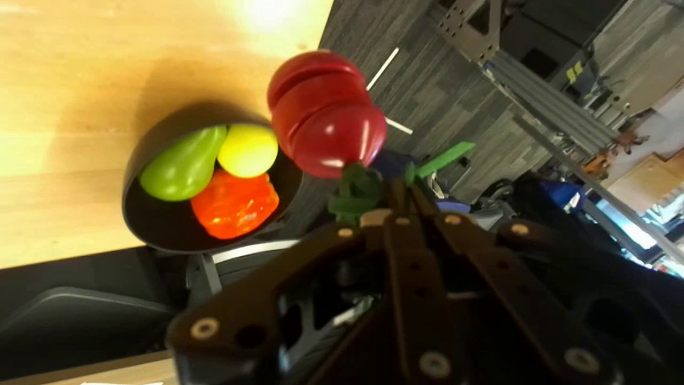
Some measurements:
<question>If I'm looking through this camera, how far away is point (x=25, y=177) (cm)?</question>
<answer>33.6 centimetres.</answer>
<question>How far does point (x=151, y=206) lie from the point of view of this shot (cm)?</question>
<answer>Looks like 39.3 centimetres.</answer>
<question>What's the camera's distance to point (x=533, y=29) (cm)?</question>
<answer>Roughly 151.7 centimetres from the viewpoint.</answer>
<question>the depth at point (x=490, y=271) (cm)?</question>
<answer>Close to 9.4 centimetres.</answer>
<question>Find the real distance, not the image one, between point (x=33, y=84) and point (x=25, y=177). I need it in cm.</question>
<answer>Just about 9.2 centimetres.</answer>
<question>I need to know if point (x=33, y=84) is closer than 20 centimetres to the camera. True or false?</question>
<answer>false</answer>
